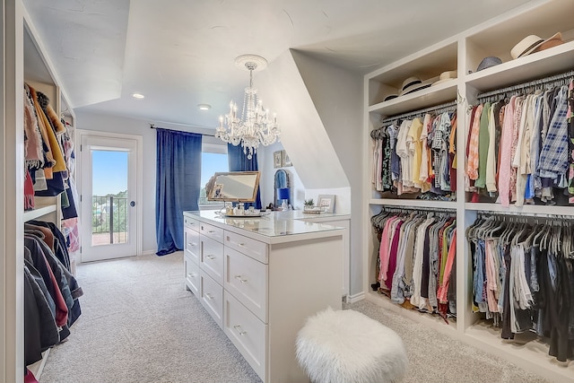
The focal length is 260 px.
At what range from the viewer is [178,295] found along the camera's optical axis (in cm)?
278

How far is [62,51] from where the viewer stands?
192 centimetres

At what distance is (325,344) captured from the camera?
3.87ft

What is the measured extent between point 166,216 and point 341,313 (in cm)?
384

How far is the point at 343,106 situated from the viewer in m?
2.56

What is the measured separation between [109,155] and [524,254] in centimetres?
506

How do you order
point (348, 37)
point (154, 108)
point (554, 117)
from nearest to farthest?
point (554, 117), point (348, 37), point (154, 108)

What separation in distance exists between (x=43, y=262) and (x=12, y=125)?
915mm

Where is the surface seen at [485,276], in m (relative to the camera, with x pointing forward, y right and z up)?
(1.88, 1.43, -0.61)

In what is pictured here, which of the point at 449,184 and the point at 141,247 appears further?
the point at 141,247

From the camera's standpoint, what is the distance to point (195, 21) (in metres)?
1.77

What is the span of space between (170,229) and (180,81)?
264 cm

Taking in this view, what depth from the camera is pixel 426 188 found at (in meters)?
2.29

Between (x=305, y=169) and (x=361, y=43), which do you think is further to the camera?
(x=305, y=169)

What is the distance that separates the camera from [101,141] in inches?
158

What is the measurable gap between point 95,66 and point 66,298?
1.88 metres

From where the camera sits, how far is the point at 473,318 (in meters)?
2.09

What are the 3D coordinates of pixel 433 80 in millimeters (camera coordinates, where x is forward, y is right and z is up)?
(2271, 1277, 968)

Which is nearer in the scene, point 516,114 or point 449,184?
point 516,114

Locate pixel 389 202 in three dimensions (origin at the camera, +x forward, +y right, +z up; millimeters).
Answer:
(2516, 990, -104)

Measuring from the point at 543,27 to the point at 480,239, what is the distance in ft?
5.04

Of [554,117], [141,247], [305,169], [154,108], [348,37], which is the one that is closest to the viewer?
[554,117]

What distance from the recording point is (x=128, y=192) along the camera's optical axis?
4.25m
